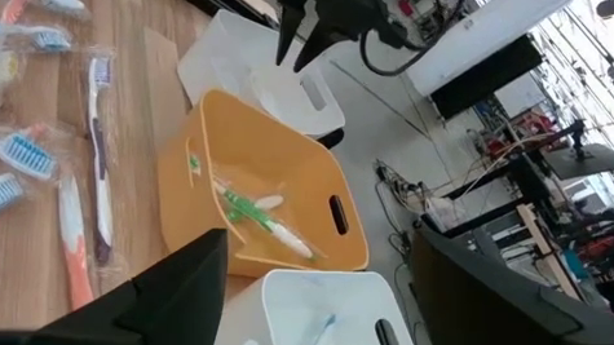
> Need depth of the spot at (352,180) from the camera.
I'd say 3.00m.
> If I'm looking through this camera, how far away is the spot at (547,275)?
Estimated at 2.78m.
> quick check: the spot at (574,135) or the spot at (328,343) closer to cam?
The spot at (328,343), I think.
